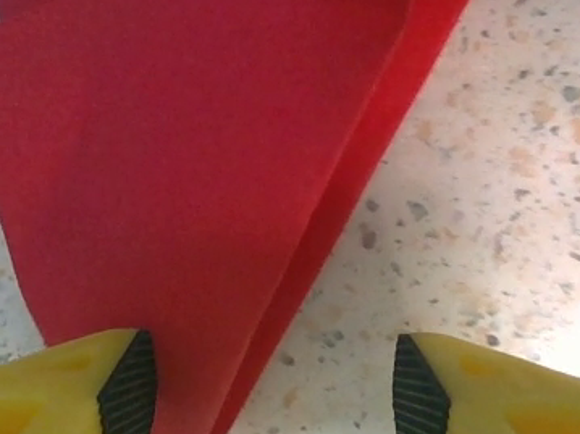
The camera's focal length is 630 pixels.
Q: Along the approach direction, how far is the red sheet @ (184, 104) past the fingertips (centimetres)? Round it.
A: ~3 cm.
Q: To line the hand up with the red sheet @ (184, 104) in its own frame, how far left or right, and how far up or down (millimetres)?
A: Left: 15 mm, then up: 29 mm.
